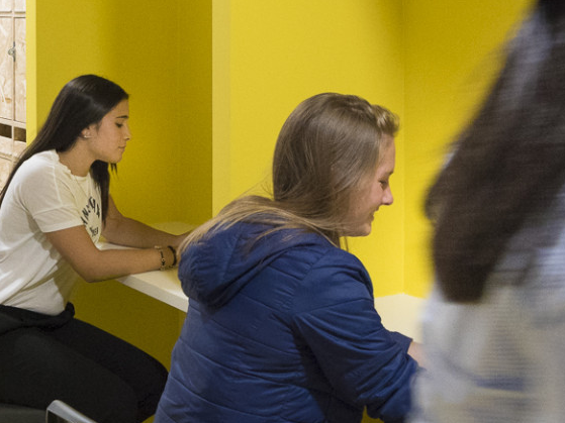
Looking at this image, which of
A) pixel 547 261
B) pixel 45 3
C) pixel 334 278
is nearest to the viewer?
pixel 547 261

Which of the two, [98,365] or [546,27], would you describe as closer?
[546,27]

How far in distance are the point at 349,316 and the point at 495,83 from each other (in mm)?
792

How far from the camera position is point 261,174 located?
2.34 meters

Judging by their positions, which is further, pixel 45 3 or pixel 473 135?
pixel 45 3

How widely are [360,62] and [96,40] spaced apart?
3.25 feet

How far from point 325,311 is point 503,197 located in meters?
0.81

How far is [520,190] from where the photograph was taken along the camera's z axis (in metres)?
0.79

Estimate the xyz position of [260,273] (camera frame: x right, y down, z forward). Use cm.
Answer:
(-3, 9, 163)

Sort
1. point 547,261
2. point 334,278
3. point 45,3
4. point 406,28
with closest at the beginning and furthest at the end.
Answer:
point 547,261 < point 334,278 < point 406,28 < point 45,3

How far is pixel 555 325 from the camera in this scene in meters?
0.76

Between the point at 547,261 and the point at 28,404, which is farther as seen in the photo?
the point at 28,404

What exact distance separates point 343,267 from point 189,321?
1.00 feet

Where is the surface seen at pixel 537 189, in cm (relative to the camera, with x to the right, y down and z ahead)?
(18, -2, 78)

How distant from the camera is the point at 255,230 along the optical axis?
1.67 m

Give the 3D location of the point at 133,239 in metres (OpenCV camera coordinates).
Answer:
(-0.41, 0.08, 2.95)

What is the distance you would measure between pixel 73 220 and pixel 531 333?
6.64 feet

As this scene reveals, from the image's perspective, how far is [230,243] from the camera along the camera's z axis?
1648mm

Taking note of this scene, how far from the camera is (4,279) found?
2.75 m

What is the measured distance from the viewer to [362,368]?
5.22 feet

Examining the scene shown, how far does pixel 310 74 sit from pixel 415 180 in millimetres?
398

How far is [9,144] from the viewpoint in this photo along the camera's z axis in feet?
12.5

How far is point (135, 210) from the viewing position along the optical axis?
3.23 meters
